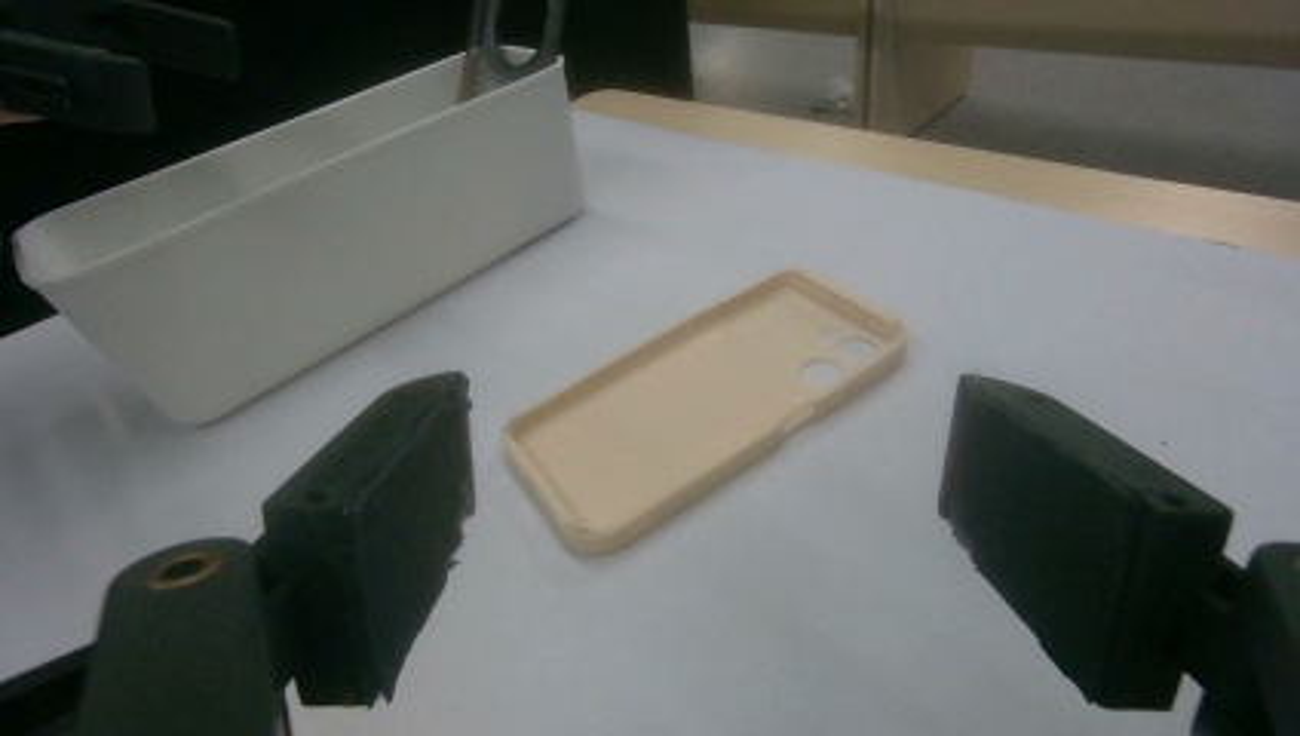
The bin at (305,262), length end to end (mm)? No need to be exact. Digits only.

259

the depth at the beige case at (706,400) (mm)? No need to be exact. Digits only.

286

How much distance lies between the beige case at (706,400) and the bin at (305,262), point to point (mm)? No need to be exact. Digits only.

206

